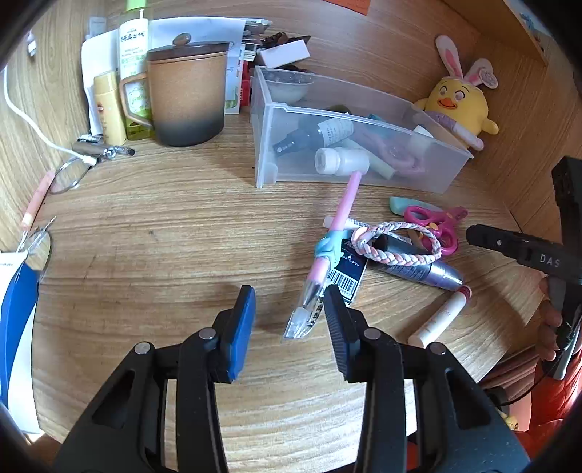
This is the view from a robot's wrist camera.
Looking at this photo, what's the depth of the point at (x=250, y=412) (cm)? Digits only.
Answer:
8.9
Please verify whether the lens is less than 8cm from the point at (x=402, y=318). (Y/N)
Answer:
N
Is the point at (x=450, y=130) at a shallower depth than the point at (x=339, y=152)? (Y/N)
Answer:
N
